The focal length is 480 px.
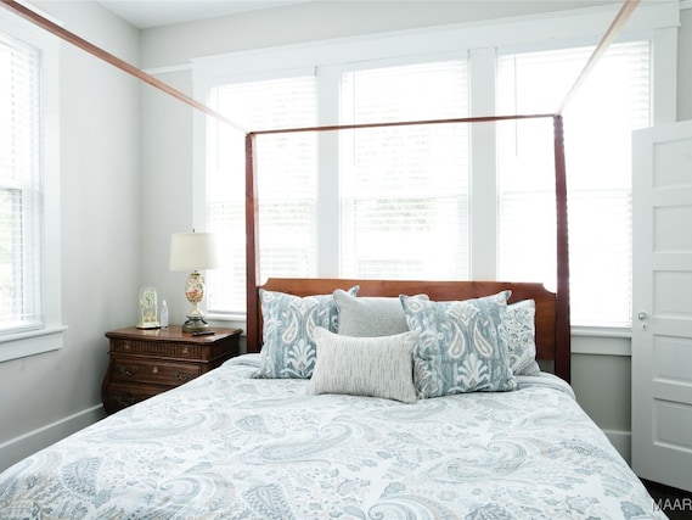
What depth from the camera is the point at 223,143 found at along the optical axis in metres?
3.46

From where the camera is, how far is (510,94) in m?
2.94

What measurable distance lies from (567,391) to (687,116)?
1686 mm

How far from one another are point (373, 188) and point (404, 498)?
219 centimetres

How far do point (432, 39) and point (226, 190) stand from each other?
1709mm

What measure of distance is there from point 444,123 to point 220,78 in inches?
64.8

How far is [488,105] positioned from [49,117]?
2.64 m

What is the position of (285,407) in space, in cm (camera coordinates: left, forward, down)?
(25, 198, 60)

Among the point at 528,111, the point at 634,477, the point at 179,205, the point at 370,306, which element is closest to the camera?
the point at 634,477

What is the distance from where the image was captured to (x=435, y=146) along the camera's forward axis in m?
3.06

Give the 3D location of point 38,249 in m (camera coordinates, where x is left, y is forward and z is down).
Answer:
(1.80, 2.80, -0.06)

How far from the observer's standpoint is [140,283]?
3.66 metres

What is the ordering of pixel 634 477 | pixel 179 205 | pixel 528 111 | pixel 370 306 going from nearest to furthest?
pixel 634 477, pixel 370 306, pixel 528 111, pixel 179 205

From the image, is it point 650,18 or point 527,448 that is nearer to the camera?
point 527,448

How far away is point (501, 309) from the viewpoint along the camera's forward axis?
92.9 inches

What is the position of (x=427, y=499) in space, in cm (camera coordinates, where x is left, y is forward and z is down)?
(-21, 125, 62)

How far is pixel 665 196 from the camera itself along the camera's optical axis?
8.44 feet

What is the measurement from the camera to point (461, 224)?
3030mm

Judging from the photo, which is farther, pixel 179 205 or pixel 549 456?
pixel 179 205

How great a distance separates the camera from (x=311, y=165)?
10.8 feet

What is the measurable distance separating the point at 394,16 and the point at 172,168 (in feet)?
6.21

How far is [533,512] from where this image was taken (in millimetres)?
1186
